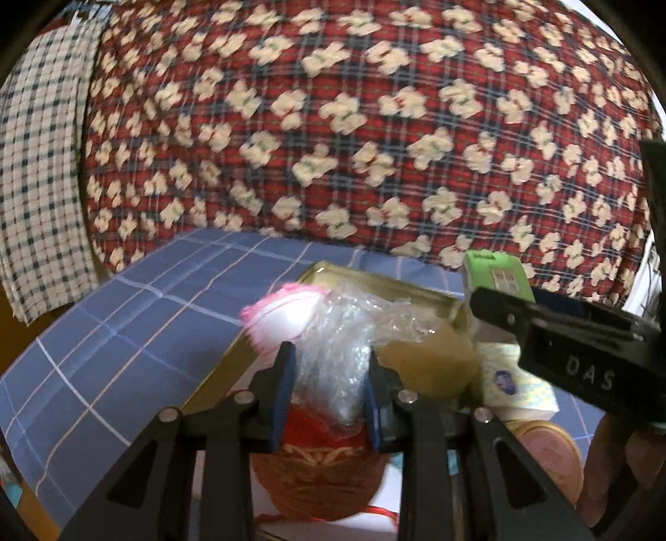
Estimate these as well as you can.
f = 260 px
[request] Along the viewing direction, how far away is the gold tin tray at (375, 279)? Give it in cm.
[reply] 31.8 cm
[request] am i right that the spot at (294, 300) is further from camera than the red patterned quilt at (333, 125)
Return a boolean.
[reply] False
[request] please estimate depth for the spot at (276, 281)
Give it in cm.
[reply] 36.6 cm
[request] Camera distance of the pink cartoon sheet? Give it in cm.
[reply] There isn't a pink cartoon sheet in this view.
